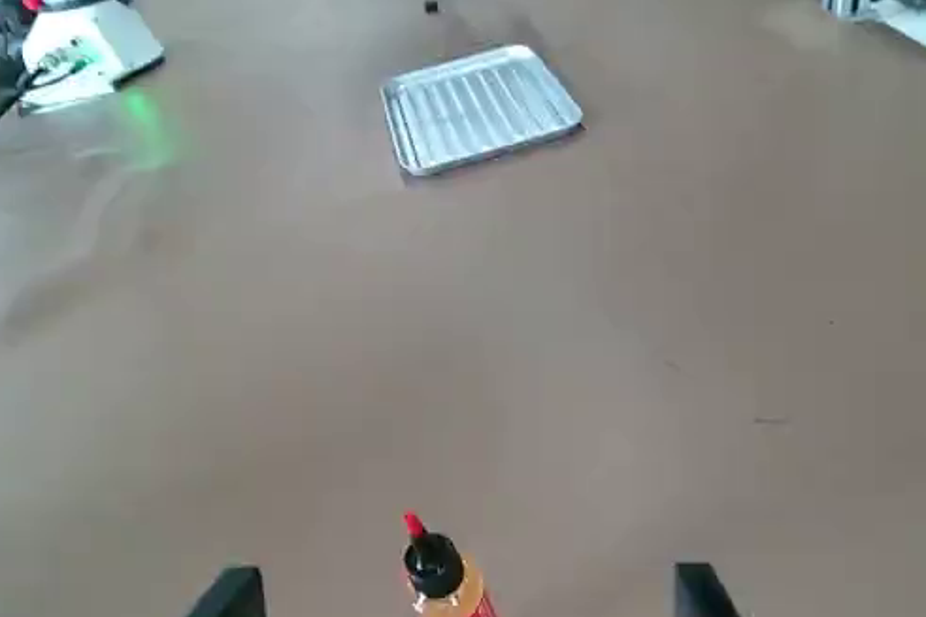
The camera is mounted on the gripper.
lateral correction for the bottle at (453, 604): Left
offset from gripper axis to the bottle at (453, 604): 0.7 inches to the left, 3.3 inches down
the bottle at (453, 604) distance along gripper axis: 5.5 inches
